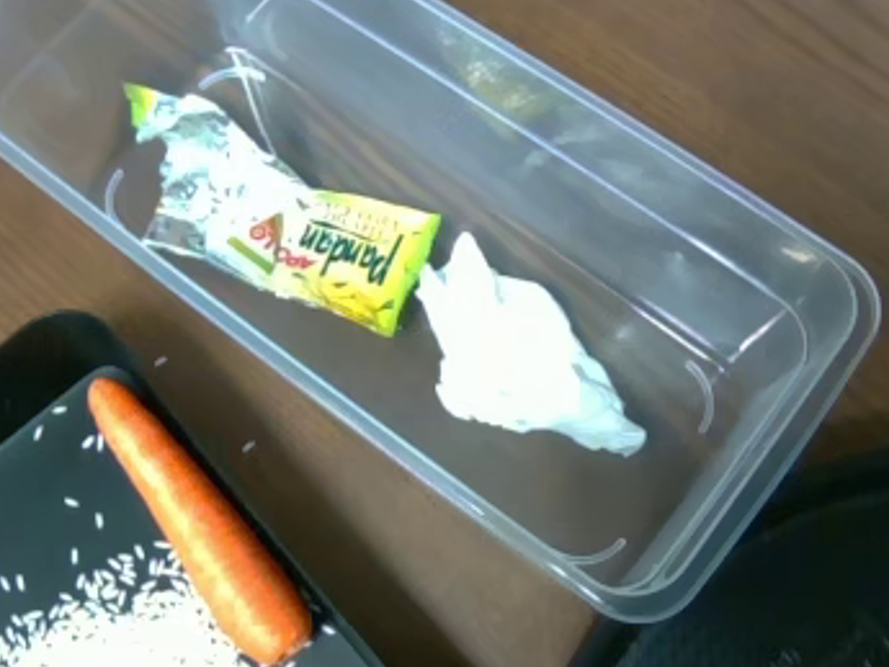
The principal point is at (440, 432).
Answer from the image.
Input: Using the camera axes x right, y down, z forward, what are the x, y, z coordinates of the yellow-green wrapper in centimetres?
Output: [-5.0, -8.6, 35.1]
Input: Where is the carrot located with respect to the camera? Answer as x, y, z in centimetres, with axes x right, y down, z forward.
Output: [-9.1, 3.3, 31.8]
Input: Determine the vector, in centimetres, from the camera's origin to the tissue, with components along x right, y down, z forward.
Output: [2.9, -2.4, 31.6]
